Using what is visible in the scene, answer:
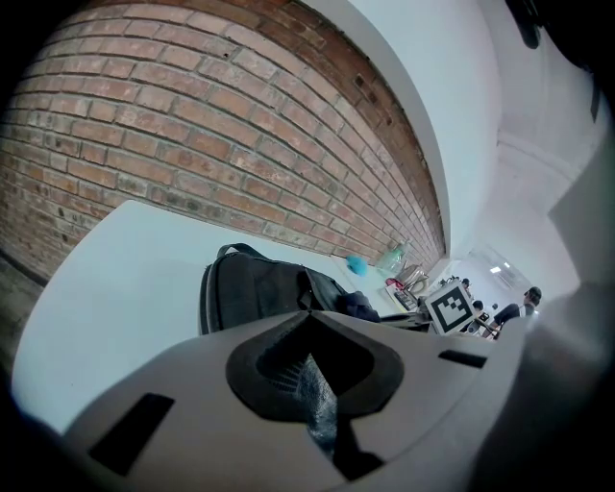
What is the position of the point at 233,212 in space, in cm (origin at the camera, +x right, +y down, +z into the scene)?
(-22.9, -9.5, 41.6)

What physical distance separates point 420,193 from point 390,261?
495mm

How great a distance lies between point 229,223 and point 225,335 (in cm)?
42.8

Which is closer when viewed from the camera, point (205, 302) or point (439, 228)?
point (205, 302)

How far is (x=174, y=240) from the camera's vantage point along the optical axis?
0.28 meters

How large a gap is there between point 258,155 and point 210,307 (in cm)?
38.9

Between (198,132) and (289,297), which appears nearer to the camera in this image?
(289,297)

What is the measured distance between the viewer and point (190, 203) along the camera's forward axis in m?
0.34

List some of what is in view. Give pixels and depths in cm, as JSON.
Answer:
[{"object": "backpack", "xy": [252, 294], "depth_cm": 14.3}]

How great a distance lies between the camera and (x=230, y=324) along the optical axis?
0.10m

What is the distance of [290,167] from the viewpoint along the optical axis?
407 millimetres

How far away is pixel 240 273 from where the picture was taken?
0.16m

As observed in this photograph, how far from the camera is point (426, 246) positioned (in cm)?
133.3

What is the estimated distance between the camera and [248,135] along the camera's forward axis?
0.31 m

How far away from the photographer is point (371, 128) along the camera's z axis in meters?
0.41

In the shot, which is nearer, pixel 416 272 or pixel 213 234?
pixel 213 234

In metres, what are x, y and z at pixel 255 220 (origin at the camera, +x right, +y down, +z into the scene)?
(-0.171, -0.076, 0.462)

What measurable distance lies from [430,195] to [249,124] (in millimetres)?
1138
